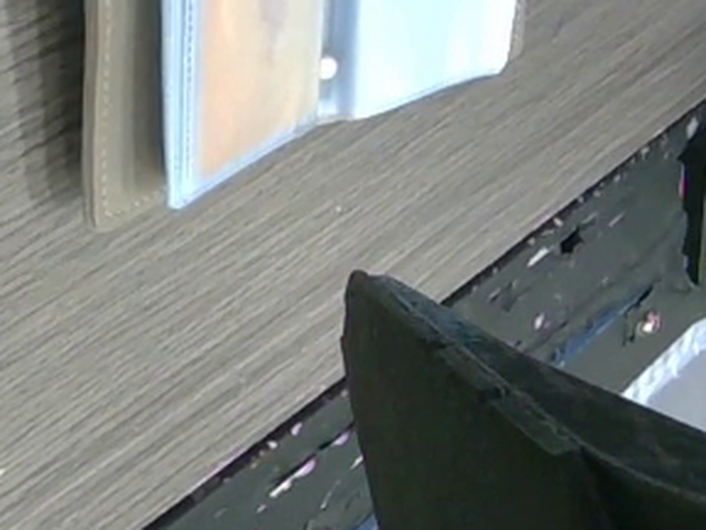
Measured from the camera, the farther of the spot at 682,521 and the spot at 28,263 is the spot at 28,263.
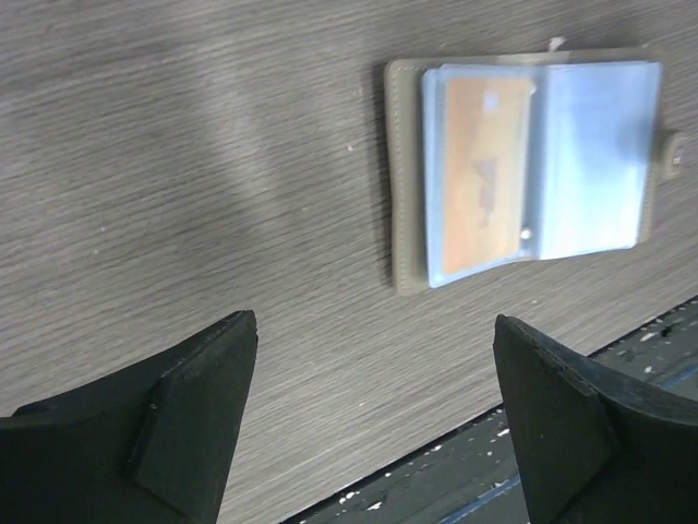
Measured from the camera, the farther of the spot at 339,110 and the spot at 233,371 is the spot at 339,110.
